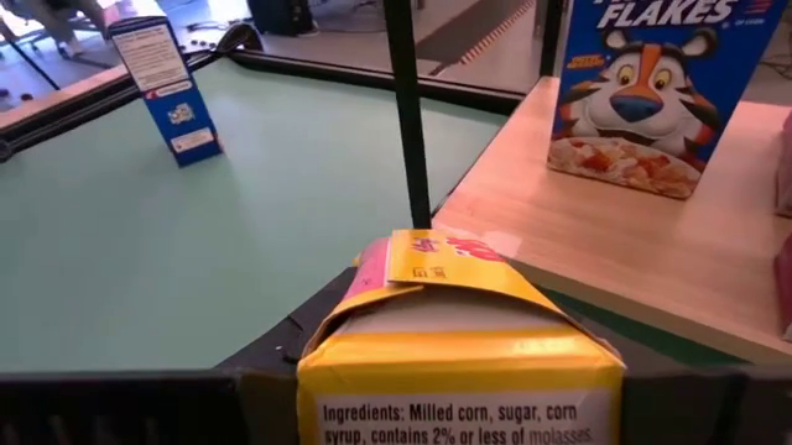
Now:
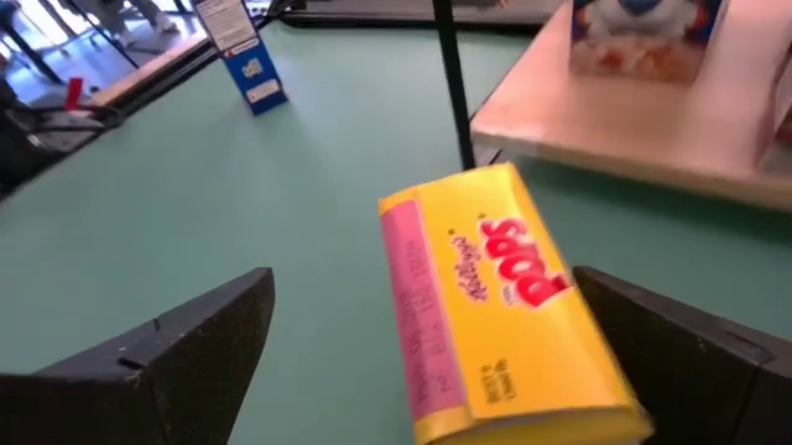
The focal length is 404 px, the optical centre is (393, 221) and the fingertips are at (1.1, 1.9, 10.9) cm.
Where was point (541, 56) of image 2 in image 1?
[516, 142]
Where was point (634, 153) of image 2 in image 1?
[627, 289]
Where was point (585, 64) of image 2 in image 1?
[568, 163]
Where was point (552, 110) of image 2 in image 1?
[529, 214]
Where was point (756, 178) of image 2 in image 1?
[781, 346]
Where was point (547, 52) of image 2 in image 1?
[523, 139]
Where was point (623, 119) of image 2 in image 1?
[612, 236]
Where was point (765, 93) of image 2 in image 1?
[770, 221]
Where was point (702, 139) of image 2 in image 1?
[706, 276]
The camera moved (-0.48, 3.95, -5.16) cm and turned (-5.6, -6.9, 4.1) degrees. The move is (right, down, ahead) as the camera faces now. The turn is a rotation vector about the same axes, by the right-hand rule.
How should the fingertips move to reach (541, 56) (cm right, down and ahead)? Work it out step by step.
In image 1: (516, 142)
Lens distortion: small, but the shift is too small to rely on once the turn is undone
Depth by eye ≈ 29.2 cm
Right of the camera ≈ 10.8 cm
Down from the camera ≈ -12.1 cm
Offset = (right, down, depth) - fingertips = (10.8, -12.1, 29.2) - (1.1, 1.9, 10.9) = (9.7, -14.0, 18.3) cm
Would closing now pinch that exact spot? no
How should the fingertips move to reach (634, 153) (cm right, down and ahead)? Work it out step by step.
In image 1: (627, 289)
Lens distortion: small
Corrected for the turn = (627, 289) rotated by (5.6, 6.9, -4.1) degrees = (698, 233)
Parallax in y = 233 - 153 = 80 px
Pixels from centre = 233 - 221 = 12 px
Depth = (focal length × move down - pixels from centre × move ahead) / parallax = (404 × 3.95 - 12 × (-5.16)) / 80 = (1595.8 - (-61.92)) / 80 = 1657.72 / 80 = 20.7 cm
Right of the camera = (x - centre x) × depth / focal length = (634 - 393) × 20.7 / 404 = 12.3 cm
Down from the camera = (y - centre y) × depth / focal length = (153 - 221) × 20.7 / 404 = -3.5 cm
Offset = (right, down, depth) - fingertips = (12.3, -3.5, 20.7) - (1.1, 1.9, 10.9) = (11.2, -5.4, 9.8) cm
Would closing now pinch that exact spot? no
